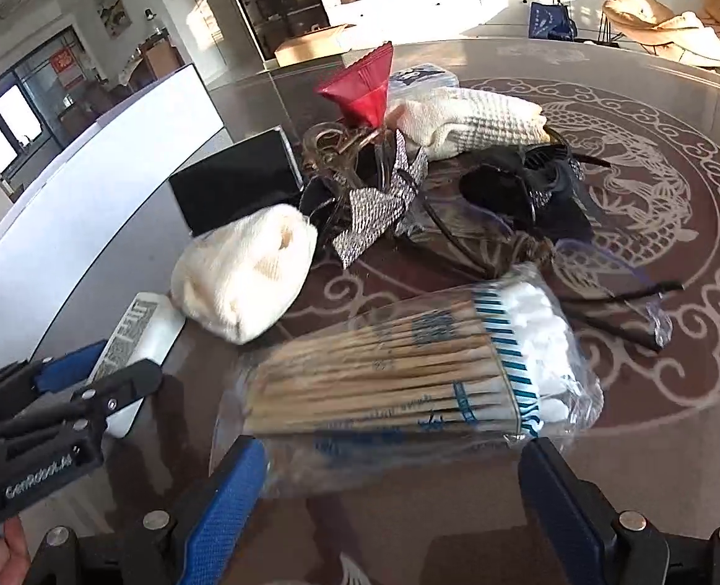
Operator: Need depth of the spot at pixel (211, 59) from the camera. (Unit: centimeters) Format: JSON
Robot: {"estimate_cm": 376.2}
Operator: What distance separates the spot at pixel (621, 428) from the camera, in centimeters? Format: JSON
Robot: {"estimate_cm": 10.3}
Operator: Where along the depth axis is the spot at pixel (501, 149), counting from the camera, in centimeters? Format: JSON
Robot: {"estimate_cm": 17.3}
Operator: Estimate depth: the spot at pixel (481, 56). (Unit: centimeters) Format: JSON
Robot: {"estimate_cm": 37.1}
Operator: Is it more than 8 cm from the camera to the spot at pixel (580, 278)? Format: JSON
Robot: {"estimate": true}
